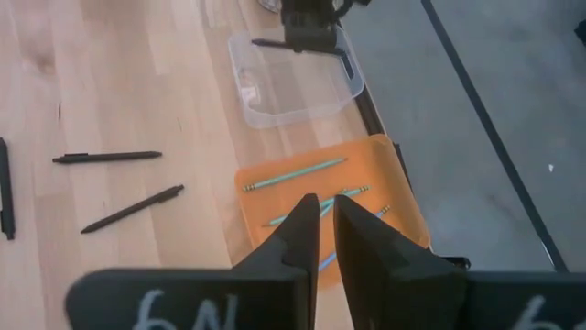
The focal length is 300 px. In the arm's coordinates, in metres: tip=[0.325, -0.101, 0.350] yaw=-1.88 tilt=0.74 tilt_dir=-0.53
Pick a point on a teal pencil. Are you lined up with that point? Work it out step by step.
Teal pencil: pixel (324, 165)
Spot straight below the gripper: (250, 259)
Offset right in the picture ~ 0.114 m
Offset up in the picture ~ 0.152 m
Picture right, in the arm's axes = (cos(yaw), sin(yaw)) = (cos(-1.88), sin(-1.88)) = (-0.304, -0.953)
Picture up, in the arm's axes = (-sin(yaw), cos(yaw)) = (0.953, -0.304)
Move = offset right * picture right + offset up * picture up = 0.114 * (-0.304, -0.953) + 0.152 * (0.953, -0.304) = (0.110, -0.155) m
New position = tip + move = (0.325, -0.101) + (0.110, -0.155) = (0.435, -0.256) m
Length of the move = sqrt(0.110**2 + (-0.155)**2) = 0.190 m
Lined up (within 0.02 m)? 0.190 >= 0.02, so no
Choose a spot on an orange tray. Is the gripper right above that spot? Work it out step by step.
Orange tray: pixel (371, 168)
Spot straight below the gripper: (250, 259)
Offset right in the picture ~ 0.198 m
Offset up in the picture ~ 0.152 m
Picture right, in the arm's axes = (cos(yaw), sin(yaw)) = (cos(-1.88), sin(-1.88)) = (-0.304, -0.953)
Picture up, in the arm's axes = (-sin(yaw), cos(yaw)) = (0.953, -0.304)
Move = offset right * picture right + offset up * picture up = 0.198 * (-0.304, -0.953) + 0.152 * (0.953, -0.304) = (0.085, -0.235) m
New position = tip + move = (0.325, -0.101) + (0.085, -0.235) = (0.410, -0.336) m
Length of the move = sqrt(0.085**2 + (-0.235)**2) = 0.250 m
Lined up (within 0.02 m)? 0.250 >= 0.02, so no
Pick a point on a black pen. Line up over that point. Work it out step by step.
Black pen: pixel (166, 195)
Spot straight below the gripper: (250, 259)
Offset right in the picture ~ -0.130 m
Offset up in the picture ~ 0.087 m
Picture right, in the arm's axes = (cos(yaw), sin(yaw)) = (cos(-1.88), sin(-1.88)) = (-0.304, -0.953)
Picture up, in the arm's axes = (-sin(yaw), cos(yaw)) = (0.953, -0.304)
Move = offset right * picture right + offset up * picture up = -0.130 * (-0.304, -0.953) + 0.087 * (0.953, -0.304) = (0.122, 0.097) m
New position = tip + move = (0.325, -0.101) + (0.122, 0.097) = (0.447, -0.004) m
Length of the move = sqrt(0.122**2 + 0.097**2) = 0.156 m
Lined up to begin with (within 0.02 m)? 0.156 >= 0.02, so no
